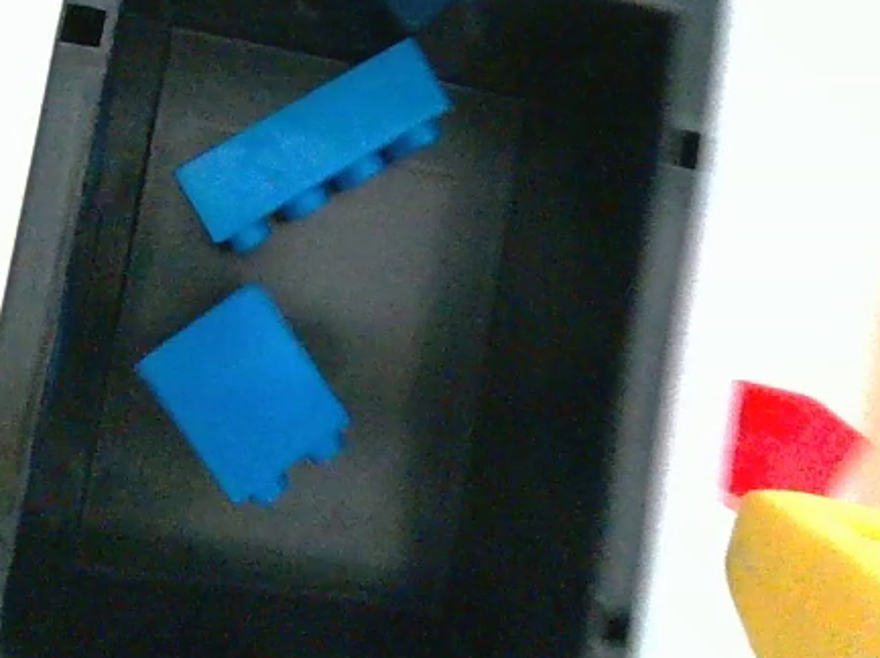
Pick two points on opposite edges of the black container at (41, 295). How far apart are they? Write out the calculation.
Real size ≈ 11.8 cm
Opposite edges: (11, 270), (668, 395)
Apparent size = √((668 - 11)² + (395 - 270)²) = 669 px
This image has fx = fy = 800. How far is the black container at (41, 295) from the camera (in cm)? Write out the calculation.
Depth = focal length × real size / apparent size = 800 × 11.8 / 669 = 14.1 cm
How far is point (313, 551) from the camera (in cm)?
21.2
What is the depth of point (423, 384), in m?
0.22
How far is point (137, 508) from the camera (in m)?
0.21
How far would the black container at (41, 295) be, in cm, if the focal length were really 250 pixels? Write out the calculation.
Depth = focal length × real size / apparent size = 250 × 11.8 / 669 = 4.4 cm
